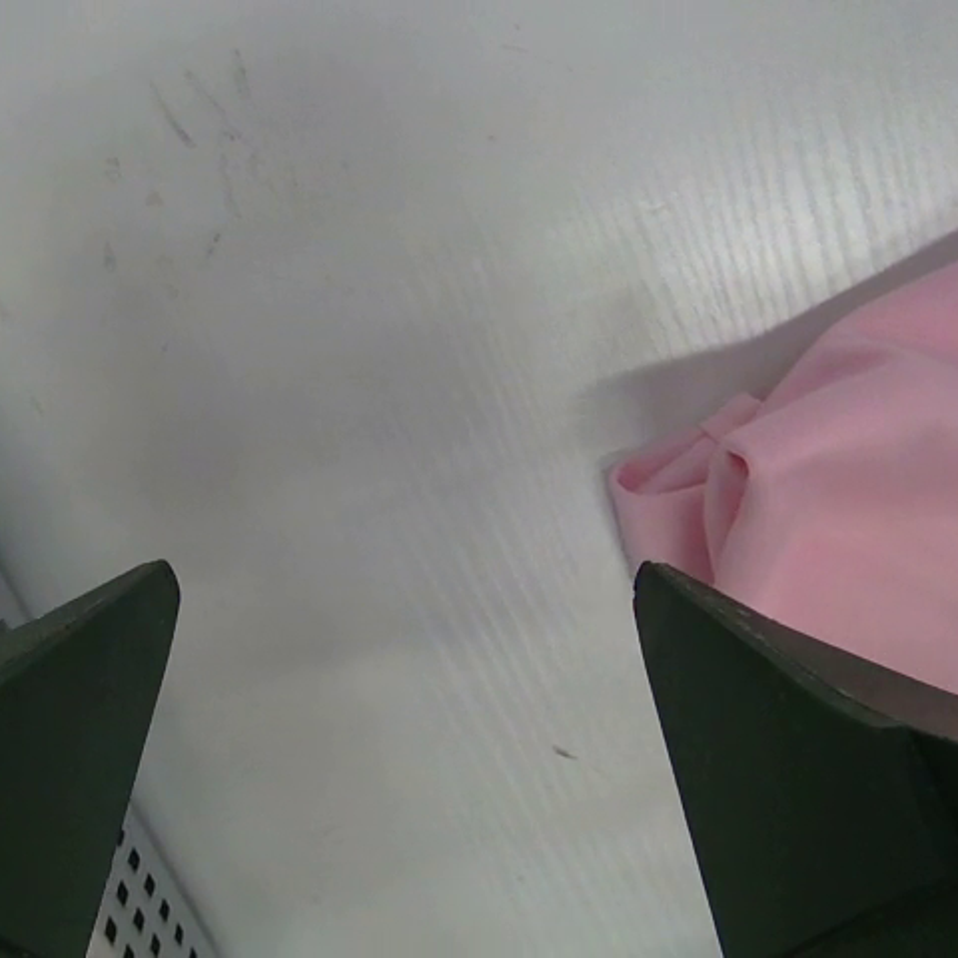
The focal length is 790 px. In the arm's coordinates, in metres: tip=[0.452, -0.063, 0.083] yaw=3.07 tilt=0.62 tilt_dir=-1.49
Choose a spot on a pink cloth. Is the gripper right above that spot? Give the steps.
Pink cloth: at (865, 507)
Spot straight below the gripper: (430, 487)
Error right in the picture ≈ 0.105 m
Error up in the picture ≈ 0.003 m
Picture right, in the arm's axes = (cos(yaw), sin(yaw)) = (cos(3.07), sin(3.07)) = (-0.997, 0.072)
Picture up, in the arm's axes = (-sin(yaw), cos(yaw)) = (-0.072, -0.997)
Move = error right * picture right + error up * picture up = 0.105 * (-0.997, 0.072) + 0.003 * (-0.072, -0.997) = (-0.105, 0.005) m
Goal = tip + move = (0.452, -0.063) + (-0.105, 0.005) = (0.347, -0.058) m
Length of the move = sqrt((-0.105)^2 + 0.005^2) = 0.105 m
Lined up (within 0.02 m)? 0.105 >= 0.02, so no
